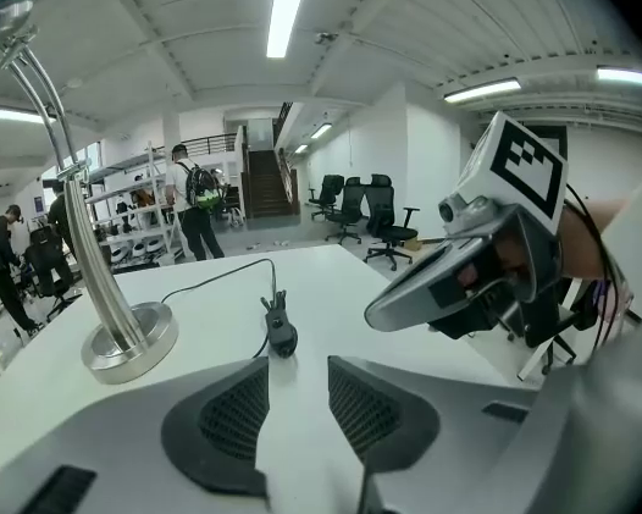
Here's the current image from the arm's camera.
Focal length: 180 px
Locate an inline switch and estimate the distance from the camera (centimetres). (280, 335), 16.8 centimetres
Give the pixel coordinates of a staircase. (265, 187)
